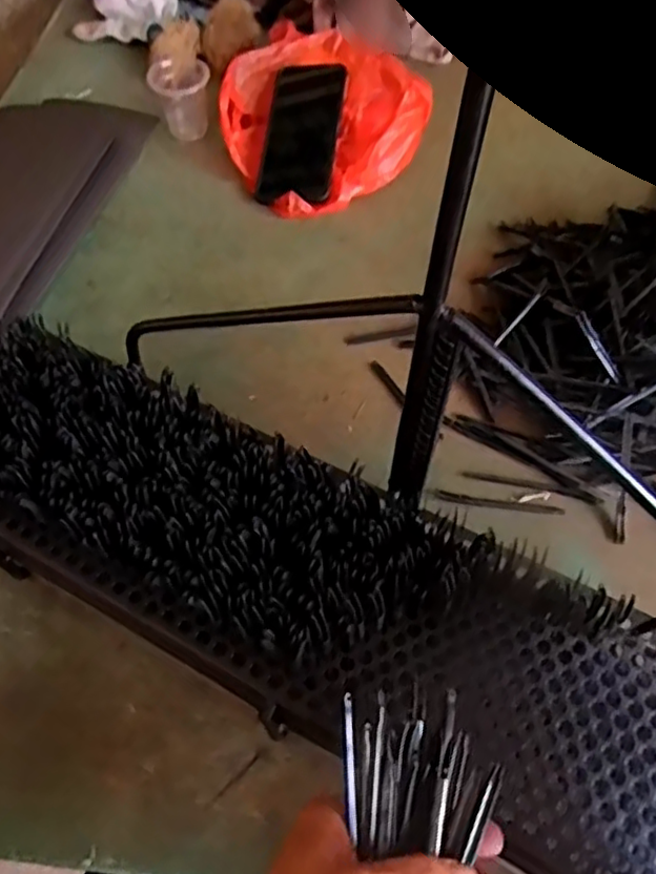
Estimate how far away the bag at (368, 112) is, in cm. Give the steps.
Edges: (218, 115), (431, 115)
True span ≈ 23.3 cm
Span in pixels = 431 − 218 = 213 px
Focal length ≈ 660 px
Depth = focal length × true span ÷ span in pixels = 660 × 23.3 ÷ 213 = 72.2 cm
